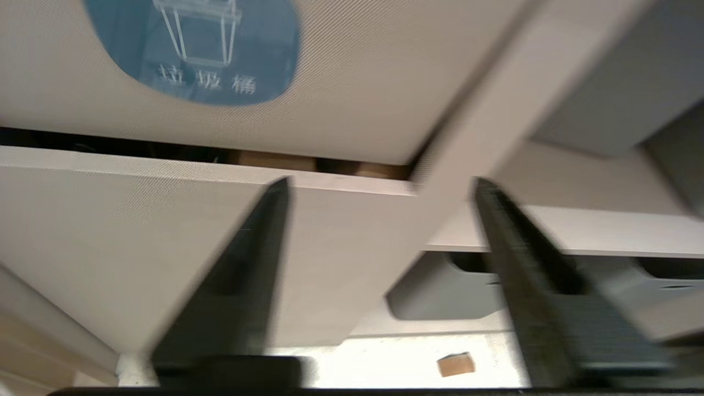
Query: Report the point-to-point distance between the spot at (108, 275) and the round blue sticker at pixel (192, 49).
Result: 0.274 metres
Query: Report the point-to-point distance between the spot at (227, 153) and the spot at (145, 131).
Result: 0.053 metres
Query: Report the point-to-point distance between the spot at (175, 257) and the spot at (337, 209).
Result: 0.166 metres
